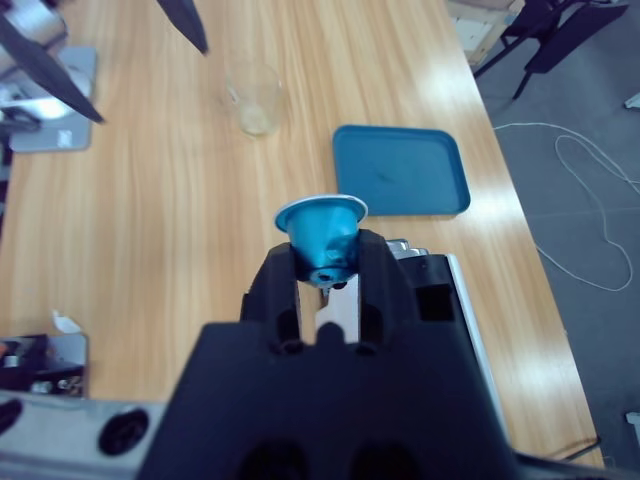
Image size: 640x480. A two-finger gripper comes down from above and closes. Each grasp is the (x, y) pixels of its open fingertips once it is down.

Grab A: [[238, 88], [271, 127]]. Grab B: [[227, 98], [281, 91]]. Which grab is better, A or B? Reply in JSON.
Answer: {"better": "B", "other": "slips"}

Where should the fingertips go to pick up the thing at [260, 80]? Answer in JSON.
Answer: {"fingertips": [[226, 96], [281, 92]]}

